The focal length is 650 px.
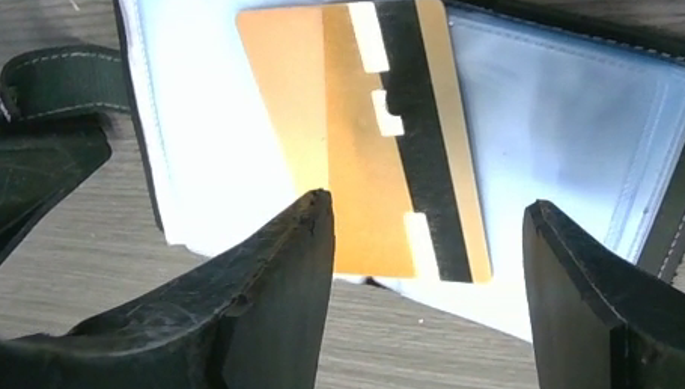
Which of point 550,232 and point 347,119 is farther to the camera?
point 347,119

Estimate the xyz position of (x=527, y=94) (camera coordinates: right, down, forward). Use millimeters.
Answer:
(42, -23, 142)

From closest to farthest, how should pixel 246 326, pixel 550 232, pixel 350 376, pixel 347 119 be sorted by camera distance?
pixel 246 326
pixel 550 232
pixel 347 119
pixel 350 376

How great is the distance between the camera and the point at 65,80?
20.4 centimetres

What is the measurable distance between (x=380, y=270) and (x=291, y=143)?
46 millimetres

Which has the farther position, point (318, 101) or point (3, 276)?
point (3, 276)

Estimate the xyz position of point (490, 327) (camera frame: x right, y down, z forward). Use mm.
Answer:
(48, 43, 211)

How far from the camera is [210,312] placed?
8.6 cm

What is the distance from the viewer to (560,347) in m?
0.101

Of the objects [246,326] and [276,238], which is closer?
[246,326]

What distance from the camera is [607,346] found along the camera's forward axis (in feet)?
0.243

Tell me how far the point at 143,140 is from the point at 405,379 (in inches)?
4.98

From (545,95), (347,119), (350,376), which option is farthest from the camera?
(350,376)

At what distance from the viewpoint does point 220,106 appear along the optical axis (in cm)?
18.0

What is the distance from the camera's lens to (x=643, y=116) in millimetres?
133

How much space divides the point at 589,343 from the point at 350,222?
10.8cm

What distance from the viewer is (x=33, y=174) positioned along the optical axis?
20.4 cm

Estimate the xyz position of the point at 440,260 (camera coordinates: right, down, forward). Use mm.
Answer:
(28, 18, 183)

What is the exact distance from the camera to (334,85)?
161 millimetres

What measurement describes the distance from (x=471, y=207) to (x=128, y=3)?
102 millimetres

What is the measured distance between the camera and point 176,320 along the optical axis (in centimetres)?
8.3

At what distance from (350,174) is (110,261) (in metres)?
0.141

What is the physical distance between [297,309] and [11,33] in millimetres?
156
